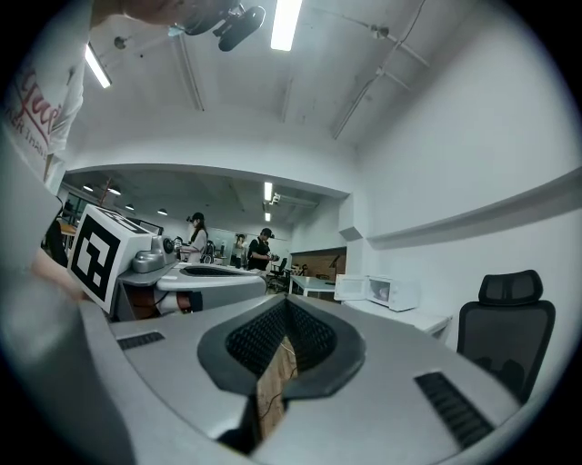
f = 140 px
Q: From where this photo was taken, how far away is the spot at pixel <303, 275>? (Unit: m)
A: 4.24
Q: distance camera the spot at pixel <235, 111>
(Unit: m)
A: 1.82
Q: Does the spot at pixel <377, 195> or the spot at pixel <411, 162> sit farther from the camera?
A: spot at pixel <377, 195>
Q: Find the depth of the spot at pixel <373, 305>. (Unit: m)
A: 1.04
Q: What's the camera depth reading for the spot at pixel <222, 246>? (Unit: m)
A: 5.93
Q: the depth at the spot at pixel <362, 224>? (Unit: m)
A: 1.74
